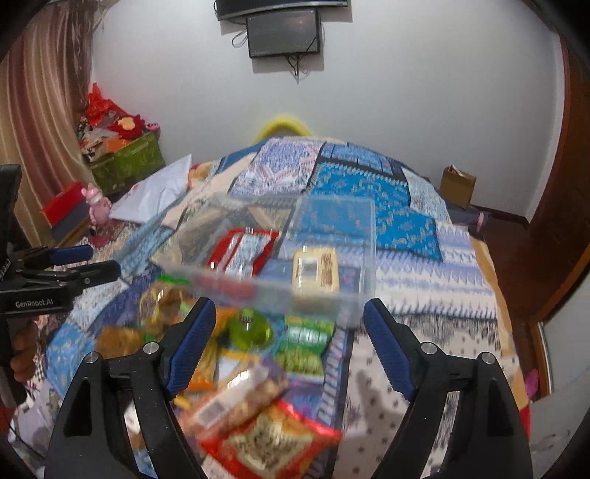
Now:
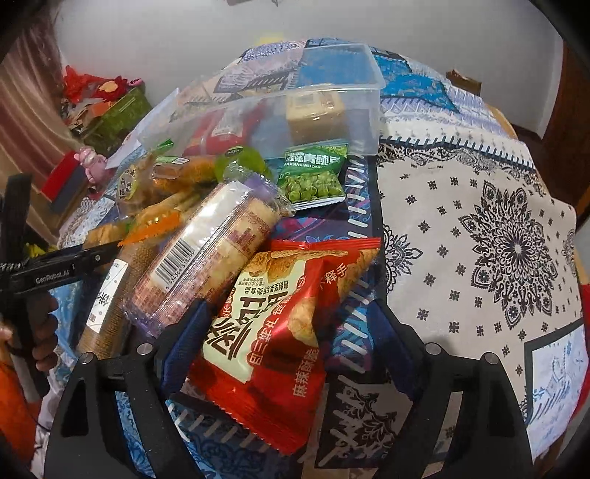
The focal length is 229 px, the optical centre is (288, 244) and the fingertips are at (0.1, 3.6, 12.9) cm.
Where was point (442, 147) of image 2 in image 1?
[413, 315]
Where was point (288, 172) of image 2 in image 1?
[287, 345]
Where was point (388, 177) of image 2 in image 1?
[358, 357]
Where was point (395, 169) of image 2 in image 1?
[366, 350]
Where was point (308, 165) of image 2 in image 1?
[302, 342]
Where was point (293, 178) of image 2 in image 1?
[290, 354]
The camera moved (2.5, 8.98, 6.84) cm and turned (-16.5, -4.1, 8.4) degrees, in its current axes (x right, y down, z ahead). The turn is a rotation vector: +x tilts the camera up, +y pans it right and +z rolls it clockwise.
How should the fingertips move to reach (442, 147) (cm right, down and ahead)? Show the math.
Same point in image 1: (413, 315)
Lens distortion: too large to triangulate
Estimated depth ≈ 17.2 cm
Right of the camera ≈ 15.3 cm
Down from the camera ≈ -9.6 cm
From the fingertips = (right, down, depth) - fingertips = (15.3, -9.6, 17.2) - (0.1, 3.6, 12.9) = (15.2, -13.2, 4.3) cm
Would closing now pinch that exact spot? no
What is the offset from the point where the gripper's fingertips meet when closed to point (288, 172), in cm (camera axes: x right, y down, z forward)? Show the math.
Same point in image 1: (287, 345)
Lens distortion: too large to triangulate
Estimated depth ≈ 16.9 cm
Right of the camera ≈ 0.1 cm
Down from the camera ≈ -5.5 cm
From the fingertips = (right, down, depth) - fingertips = (0.1, -5.5, 16.9) - (0.1, 3.6, 12.9) = (0.0, -9.1, 4.0) cm
Would closing now pinch that exact spot? no
